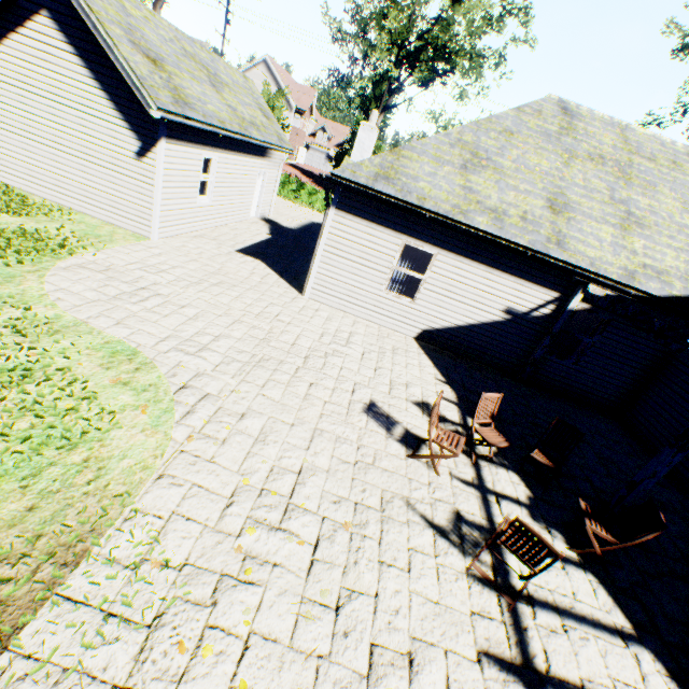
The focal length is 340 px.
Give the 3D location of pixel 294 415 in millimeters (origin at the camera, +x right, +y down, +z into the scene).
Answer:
(-829, 1168, 5707)

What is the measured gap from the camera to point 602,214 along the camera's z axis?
9500mm

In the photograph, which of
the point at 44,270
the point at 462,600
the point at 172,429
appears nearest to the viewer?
the point at 462,600

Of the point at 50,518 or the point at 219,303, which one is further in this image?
the point at 219,303

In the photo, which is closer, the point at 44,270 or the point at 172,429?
the point at 172,429

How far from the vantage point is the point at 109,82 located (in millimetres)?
8773

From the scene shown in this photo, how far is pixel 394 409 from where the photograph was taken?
6.79 meters

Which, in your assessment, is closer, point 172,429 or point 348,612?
point 348,612

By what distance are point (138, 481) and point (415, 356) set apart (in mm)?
6935

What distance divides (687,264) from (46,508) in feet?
45.8

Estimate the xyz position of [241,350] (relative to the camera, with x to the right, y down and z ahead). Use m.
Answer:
(-2.04, 0.12, 6.82)

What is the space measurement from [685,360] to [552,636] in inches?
341

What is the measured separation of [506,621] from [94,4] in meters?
13.8

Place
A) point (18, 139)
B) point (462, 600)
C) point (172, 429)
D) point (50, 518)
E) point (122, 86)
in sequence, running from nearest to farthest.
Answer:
point (50, 518) < point (462, 600) < point (172, 429) < point (122, 86) < point (18, 139)

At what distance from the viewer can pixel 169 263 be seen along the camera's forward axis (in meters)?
9.29

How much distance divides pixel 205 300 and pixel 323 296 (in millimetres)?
3443

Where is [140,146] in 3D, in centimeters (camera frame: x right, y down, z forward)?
(-551, -534, 930)

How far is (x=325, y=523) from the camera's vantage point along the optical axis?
13.8 feet

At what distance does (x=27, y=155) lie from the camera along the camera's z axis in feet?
32.4

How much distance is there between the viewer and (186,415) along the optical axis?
4.95 metres

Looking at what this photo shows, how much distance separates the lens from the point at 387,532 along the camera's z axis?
438 cm

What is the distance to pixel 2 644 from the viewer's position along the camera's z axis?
2506 mm

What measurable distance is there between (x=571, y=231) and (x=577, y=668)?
9043 millimetres
